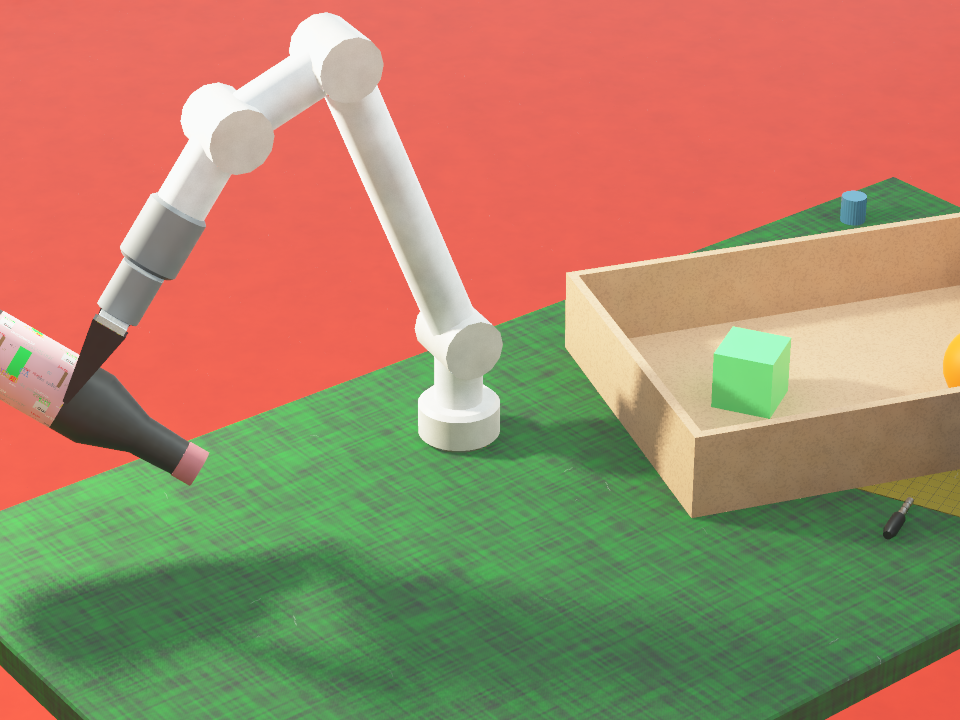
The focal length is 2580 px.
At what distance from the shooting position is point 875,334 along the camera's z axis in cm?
232.9

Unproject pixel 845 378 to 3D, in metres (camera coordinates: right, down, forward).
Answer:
(0.320, 0.016, 2.259)

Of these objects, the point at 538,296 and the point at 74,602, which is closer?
the point at 74,602

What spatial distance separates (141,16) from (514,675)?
3032 mm

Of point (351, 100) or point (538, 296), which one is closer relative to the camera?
point (351, 100)

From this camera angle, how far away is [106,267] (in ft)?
12.59

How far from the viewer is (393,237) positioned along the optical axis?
80.87 inches

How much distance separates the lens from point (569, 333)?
2.30 metres

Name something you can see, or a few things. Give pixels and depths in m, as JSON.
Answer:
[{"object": "plug", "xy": [897, 520], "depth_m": 2.045}, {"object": "cube", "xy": [751, 372], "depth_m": 2.184}]

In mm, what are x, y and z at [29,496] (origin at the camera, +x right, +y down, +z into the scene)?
(-573, 174, 3278)

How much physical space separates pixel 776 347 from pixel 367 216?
6.069 feet

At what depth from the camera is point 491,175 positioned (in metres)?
4.12

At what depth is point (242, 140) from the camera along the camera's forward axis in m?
1.93

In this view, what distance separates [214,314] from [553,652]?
1.87 metres

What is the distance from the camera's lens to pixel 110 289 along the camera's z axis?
1941mm

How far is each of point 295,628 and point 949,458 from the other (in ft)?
1.87

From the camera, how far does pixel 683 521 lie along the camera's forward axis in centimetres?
206.4

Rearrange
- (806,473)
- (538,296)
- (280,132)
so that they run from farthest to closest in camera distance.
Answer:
(280,132) → (538,296) → (806,473)
